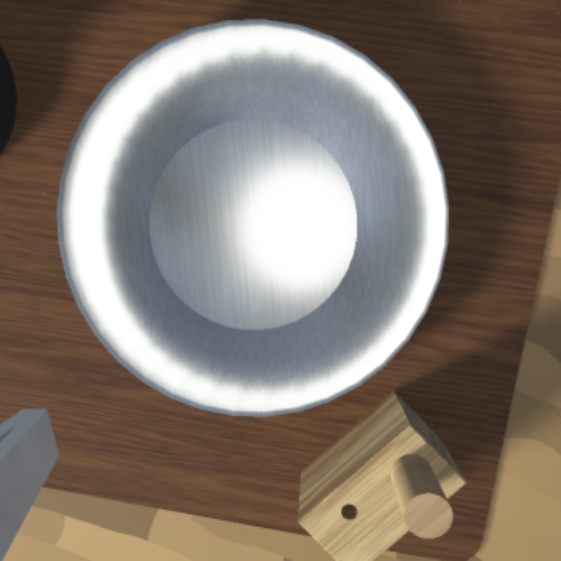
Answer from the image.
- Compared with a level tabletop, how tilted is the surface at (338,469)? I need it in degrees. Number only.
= 90
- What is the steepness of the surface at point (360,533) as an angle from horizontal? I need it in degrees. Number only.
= 0
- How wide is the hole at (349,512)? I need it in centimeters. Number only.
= 0.7
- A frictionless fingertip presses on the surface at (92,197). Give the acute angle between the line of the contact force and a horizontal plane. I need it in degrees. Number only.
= 69
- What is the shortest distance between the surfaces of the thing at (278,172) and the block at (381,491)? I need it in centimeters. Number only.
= 1.9
